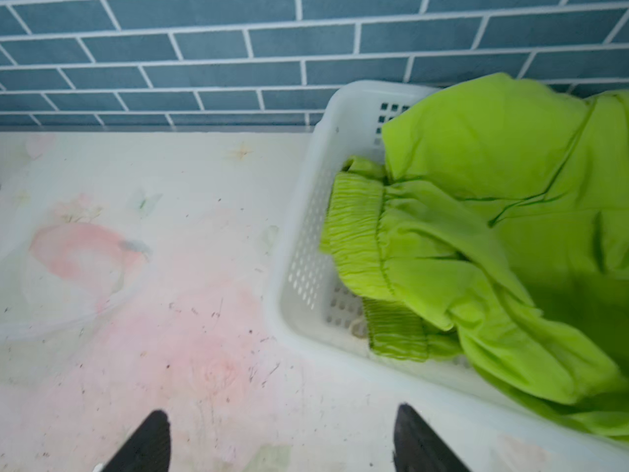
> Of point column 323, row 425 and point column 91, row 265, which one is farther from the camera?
point column 91, row 265
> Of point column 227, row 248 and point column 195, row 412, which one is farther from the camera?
point column 227, row 248
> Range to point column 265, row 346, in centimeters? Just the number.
35.7
